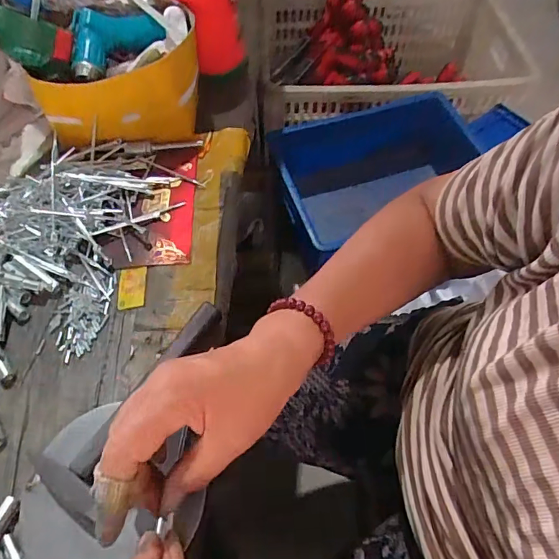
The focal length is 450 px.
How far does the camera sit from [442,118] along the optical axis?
1077 millimetres

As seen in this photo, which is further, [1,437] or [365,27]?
[365,27]

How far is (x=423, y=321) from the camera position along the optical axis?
0.533 metres

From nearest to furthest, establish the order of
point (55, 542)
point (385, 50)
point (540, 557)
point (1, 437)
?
point (540, 557) < point (55, 542) < point (1, 437) < point (385, 50)

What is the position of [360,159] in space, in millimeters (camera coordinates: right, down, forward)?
(193, -288, 1081)

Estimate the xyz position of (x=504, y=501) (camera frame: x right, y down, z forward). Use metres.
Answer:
(0.150, 0.148, 0.299)

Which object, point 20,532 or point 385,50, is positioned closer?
point 20,532

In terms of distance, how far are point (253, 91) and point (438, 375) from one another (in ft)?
1.335

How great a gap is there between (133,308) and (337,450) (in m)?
0.282

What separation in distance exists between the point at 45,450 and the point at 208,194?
0.280 meters

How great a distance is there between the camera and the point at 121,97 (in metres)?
0.459

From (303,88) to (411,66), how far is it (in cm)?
61.1

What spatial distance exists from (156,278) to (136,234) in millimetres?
58

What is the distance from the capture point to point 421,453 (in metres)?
0.411

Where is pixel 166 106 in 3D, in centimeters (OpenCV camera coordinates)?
(-12.1, -18.4, 47.8)

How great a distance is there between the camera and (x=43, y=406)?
1.168 ft

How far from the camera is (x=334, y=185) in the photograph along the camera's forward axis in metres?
1.108

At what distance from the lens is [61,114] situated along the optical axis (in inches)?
18.84

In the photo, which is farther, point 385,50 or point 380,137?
point 385,50

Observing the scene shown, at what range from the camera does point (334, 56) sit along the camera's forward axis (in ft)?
3.994

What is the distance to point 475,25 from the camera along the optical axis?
1343mm

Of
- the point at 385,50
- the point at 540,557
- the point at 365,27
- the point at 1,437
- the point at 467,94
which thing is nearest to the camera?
the point at 540,557

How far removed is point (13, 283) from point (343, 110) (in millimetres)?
903
